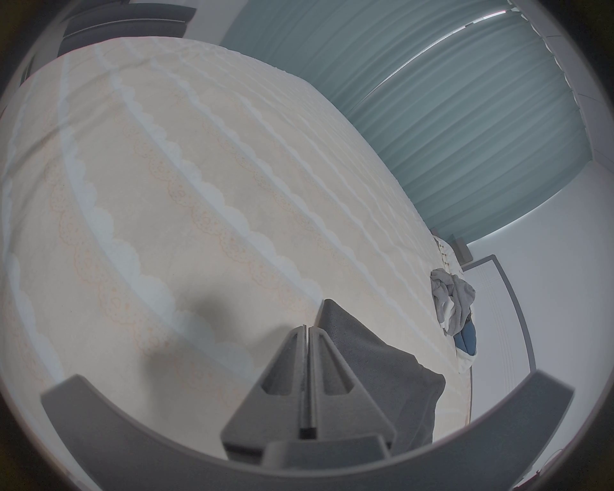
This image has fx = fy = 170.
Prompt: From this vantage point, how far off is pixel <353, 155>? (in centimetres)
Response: 44.4

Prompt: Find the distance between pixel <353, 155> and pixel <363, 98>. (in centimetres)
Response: 108.0

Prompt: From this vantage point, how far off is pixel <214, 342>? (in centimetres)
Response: 8.0

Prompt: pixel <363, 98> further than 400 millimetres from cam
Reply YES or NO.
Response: YES

